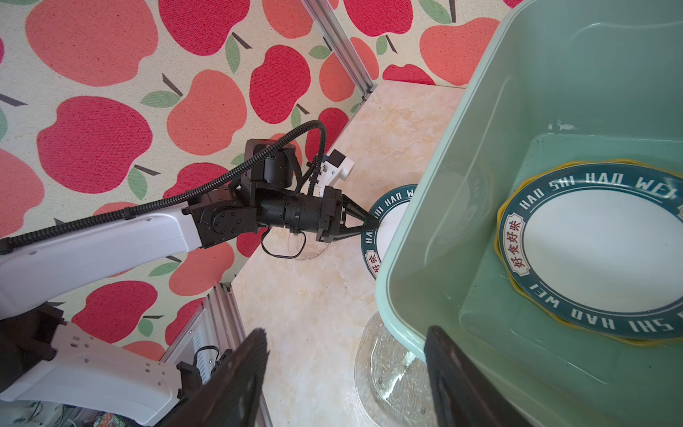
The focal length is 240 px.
At what distance from the camera does the plastic bin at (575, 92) appear?
A: 30 cm
B: 52 cm

A: 30 cm

Looking at the image, how far left or right of the fingertips is the plastic bin?
A: 29 cm to the right
B: 29 cm to the left

A: 29 cm to the right

To get the plastic bin straight ahead of the gripper, up or down in its camera view?
A: up
B: down

A: up

